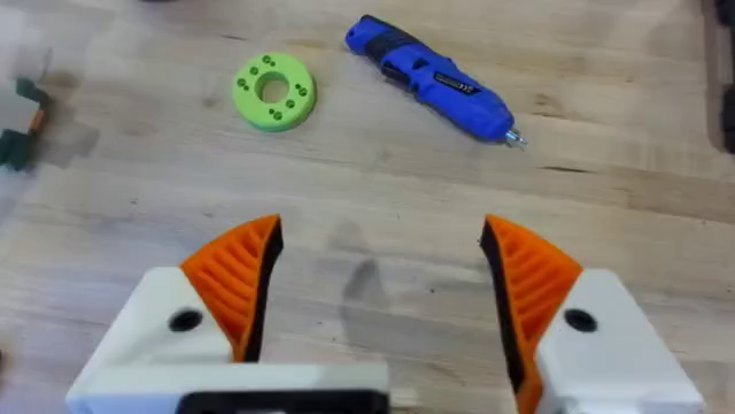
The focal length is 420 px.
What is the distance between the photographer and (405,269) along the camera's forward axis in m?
0.442

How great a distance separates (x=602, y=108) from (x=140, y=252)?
0.533 meters

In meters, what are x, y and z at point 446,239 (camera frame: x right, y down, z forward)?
(0.078, 0.041, 0.447)

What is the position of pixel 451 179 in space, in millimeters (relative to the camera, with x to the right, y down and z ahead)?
(87, -23, 460)

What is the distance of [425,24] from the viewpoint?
498 mm

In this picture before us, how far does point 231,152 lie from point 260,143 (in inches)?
1.32

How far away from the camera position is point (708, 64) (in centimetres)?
48.2

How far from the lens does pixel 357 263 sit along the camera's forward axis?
0.444m

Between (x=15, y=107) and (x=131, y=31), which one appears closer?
(x=15, y=107)

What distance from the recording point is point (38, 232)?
45.6 cm

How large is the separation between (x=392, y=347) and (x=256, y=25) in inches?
15.69

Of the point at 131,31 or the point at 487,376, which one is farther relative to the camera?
the point at 131,31

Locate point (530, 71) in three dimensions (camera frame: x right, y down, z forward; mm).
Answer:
(181, -149, 484)

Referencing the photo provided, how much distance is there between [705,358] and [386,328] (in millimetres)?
321

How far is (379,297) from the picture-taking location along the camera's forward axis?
437 millimetres

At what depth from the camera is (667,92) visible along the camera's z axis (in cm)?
47.6

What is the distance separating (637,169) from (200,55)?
1.683 ft

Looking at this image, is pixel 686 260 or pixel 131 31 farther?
pixel 131 31

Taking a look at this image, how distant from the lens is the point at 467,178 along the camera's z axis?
1.509 feet

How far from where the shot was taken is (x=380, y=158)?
46.6 centimetres

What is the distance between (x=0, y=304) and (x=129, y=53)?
1.006ft
